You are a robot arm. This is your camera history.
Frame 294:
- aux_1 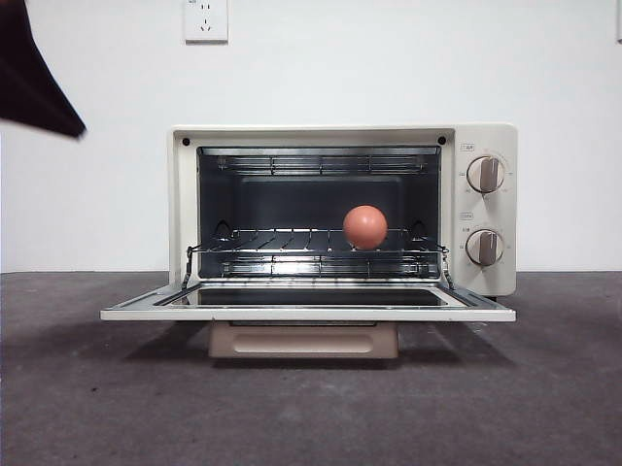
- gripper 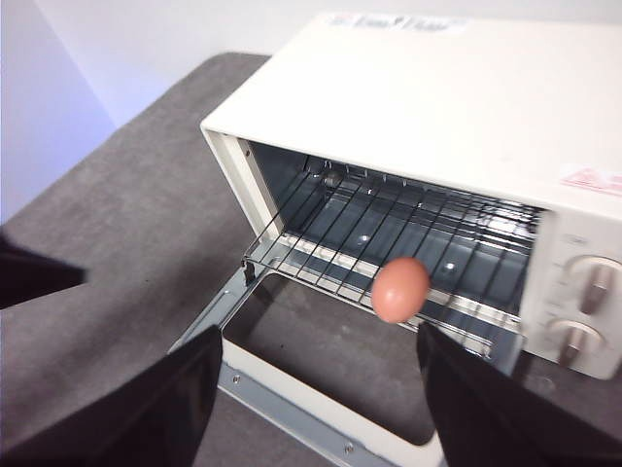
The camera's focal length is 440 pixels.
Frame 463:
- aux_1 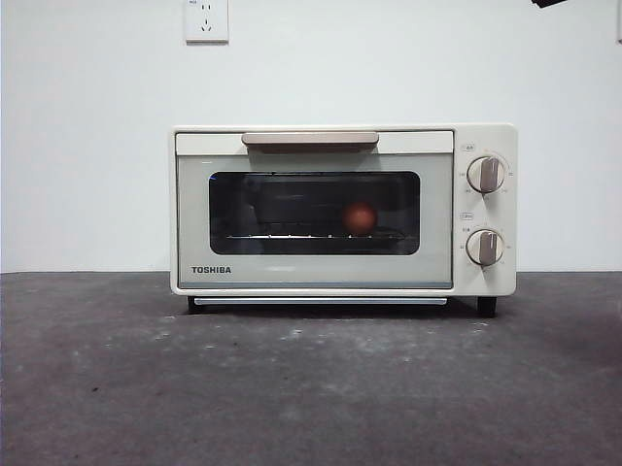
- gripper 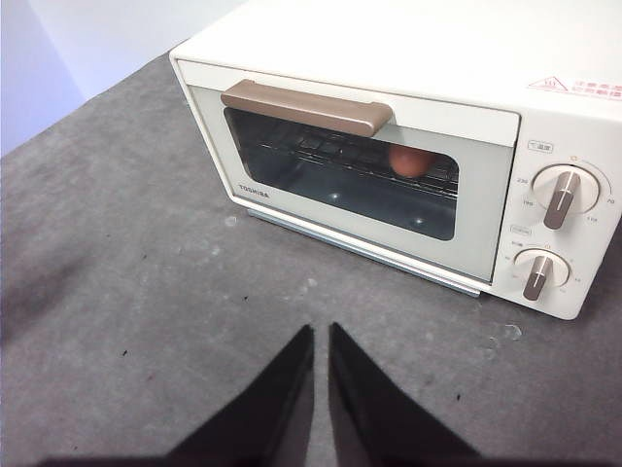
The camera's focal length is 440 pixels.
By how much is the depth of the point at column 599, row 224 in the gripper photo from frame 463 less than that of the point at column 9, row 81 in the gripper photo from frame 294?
97.5 centimeters
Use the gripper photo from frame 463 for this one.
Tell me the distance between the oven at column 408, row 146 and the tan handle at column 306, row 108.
about 7.7 centimeters
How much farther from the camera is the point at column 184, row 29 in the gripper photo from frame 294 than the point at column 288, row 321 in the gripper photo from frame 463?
56.1 centimeters
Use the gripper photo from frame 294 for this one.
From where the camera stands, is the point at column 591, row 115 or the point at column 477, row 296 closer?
the point at column 591, row 115
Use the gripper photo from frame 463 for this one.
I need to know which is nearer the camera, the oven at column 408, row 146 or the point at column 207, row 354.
the oven at column 408, row 146
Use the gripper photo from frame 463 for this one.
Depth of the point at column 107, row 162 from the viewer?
about 65.5 centimeters
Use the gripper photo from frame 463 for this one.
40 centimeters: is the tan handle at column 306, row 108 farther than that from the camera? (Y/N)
N
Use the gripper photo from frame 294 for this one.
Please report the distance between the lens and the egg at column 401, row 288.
about 36.2 centimeters
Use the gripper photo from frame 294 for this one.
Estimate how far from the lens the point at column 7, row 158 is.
about 131.8 centimeters
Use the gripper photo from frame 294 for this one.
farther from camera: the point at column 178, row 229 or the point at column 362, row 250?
the point at column 178, row 229
